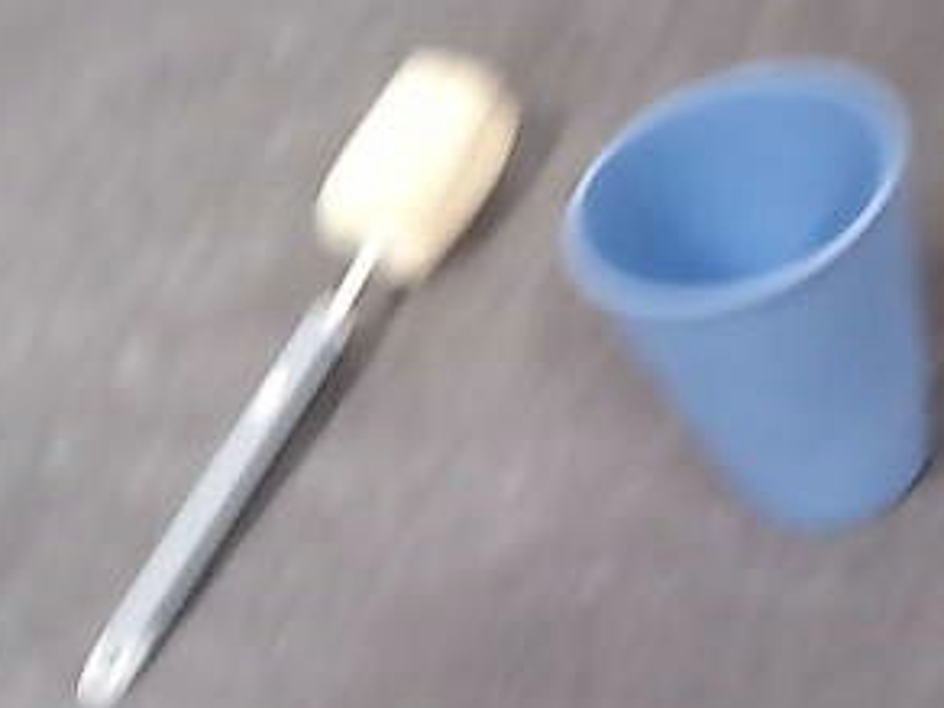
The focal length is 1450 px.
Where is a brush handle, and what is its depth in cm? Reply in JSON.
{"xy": [286, 396], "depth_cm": 53.0}
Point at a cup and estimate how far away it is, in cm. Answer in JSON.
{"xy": [745, 244], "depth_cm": 40.3}
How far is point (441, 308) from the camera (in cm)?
54.3
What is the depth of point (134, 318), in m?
0.619
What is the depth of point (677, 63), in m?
0.577
